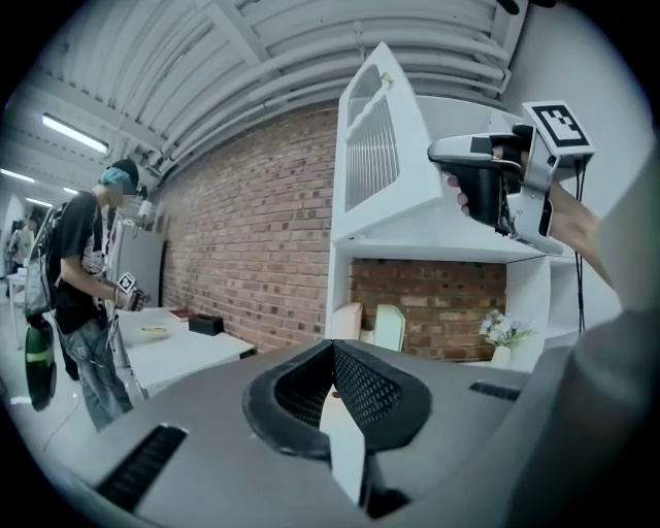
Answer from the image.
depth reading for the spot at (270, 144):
974 mm
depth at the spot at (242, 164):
1033 mm
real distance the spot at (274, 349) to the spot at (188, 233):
1350 mm
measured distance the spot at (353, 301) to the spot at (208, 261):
1102 mm
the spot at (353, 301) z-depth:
695 mm
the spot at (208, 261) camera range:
1012 mm
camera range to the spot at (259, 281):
855 mm
